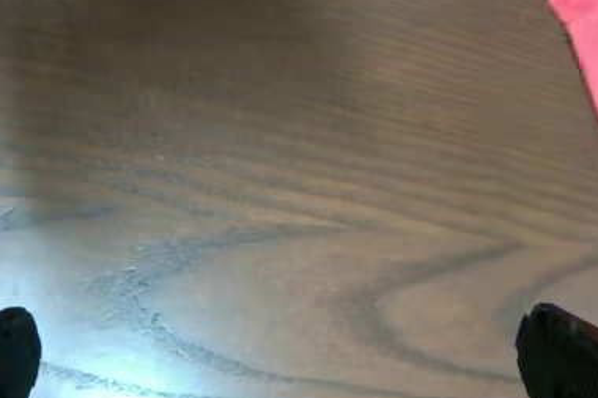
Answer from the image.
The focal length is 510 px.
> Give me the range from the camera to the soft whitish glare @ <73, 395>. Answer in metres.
about 0.204 meters
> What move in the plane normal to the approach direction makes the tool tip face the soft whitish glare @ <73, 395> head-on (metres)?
left by 0.083 meters; down by 0.106 meters
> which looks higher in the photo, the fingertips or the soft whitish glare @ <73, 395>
the fingertips
